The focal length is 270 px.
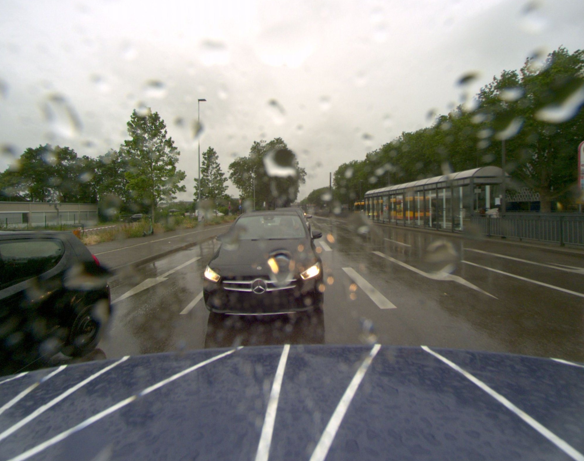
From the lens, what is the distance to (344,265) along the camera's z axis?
7877mm

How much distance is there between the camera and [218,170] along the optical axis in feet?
98.8

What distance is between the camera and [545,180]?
34429mm

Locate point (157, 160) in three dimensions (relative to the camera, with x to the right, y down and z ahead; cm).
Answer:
(-965, -505, 1871)

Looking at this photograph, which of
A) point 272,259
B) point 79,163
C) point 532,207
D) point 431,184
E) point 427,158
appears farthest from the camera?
point 532,207

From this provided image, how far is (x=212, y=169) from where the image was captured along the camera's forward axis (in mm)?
30769

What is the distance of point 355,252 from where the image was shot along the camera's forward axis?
10.0 metres

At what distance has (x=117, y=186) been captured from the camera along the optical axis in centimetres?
5881

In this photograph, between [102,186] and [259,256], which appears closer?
[259,256]

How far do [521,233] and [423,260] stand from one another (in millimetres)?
4507

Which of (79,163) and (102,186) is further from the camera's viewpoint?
(79,163)

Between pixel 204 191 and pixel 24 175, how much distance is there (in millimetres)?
49235

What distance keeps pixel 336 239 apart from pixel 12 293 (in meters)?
12.9

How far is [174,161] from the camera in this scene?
62.2ft

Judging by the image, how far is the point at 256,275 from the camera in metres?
3.52

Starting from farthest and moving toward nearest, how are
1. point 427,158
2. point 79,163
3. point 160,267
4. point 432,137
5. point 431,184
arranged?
point 79,163 > point 427,158 > point 432,137 > point 431,184 > point 160,267

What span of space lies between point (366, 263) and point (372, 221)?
62.7 ft

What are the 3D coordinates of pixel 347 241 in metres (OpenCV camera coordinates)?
(2.67, 0.52, 13.21)

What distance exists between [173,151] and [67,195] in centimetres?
6014

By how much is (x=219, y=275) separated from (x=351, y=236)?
12533 millimetres

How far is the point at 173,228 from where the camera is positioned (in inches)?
776

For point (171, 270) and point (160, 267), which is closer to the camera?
point (171, 270)

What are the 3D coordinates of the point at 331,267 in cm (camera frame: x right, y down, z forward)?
(109, 102, 772)
